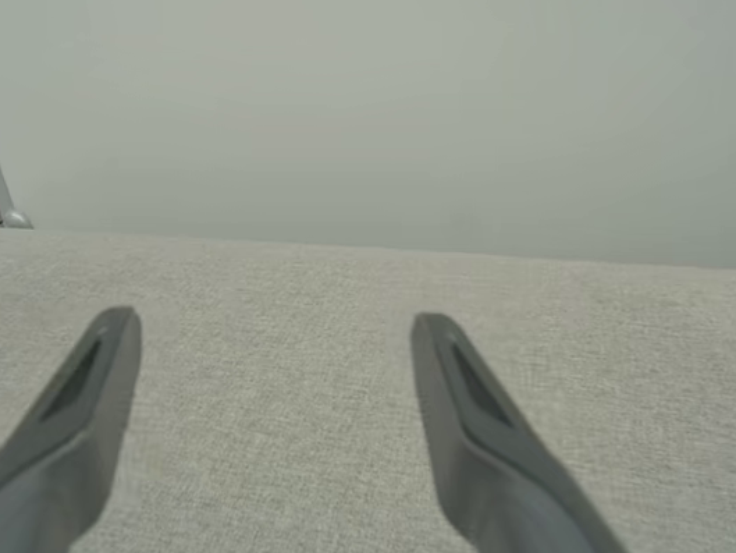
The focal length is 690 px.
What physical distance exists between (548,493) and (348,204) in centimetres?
55.6

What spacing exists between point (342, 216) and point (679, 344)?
0.360 m

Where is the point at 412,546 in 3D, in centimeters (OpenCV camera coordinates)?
(1.4, 8.7, 22.7)

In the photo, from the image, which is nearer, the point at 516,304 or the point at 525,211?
the point at 516,304

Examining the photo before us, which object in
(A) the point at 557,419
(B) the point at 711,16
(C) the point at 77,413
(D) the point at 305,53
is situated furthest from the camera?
(D) the point at 305,53

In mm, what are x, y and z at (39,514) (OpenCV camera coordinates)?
(-35, 26, 69)

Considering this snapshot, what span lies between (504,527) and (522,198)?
516 mm

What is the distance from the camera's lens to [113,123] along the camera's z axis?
0.659 meters

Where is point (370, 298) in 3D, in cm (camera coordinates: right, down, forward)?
(0.0, 1.1, 36.2)

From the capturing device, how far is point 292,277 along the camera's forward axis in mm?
383

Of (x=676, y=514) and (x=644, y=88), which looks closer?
(x=676, y=514)

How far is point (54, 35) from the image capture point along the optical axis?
2.053 ft

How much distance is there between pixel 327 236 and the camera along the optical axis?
2.134 ft

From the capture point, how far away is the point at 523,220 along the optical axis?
0.584 metres

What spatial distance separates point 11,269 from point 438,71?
1.139 feet

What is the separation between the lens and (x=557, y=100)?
0.529 meters

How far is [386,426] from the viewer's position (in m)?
0.273

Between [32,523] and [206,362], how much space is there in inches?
9.84

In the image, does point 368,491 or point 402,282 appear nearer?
point 368,491

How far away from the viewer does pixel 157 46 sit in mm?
599

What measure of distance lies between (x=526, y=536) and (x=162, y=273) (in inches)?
13.68

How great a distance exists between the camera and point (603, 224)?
0.568 meters

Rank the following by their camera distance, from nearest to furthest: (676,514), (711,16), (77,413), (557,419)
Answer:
(77,413)
(676,514)
(557,419)
(711,16)
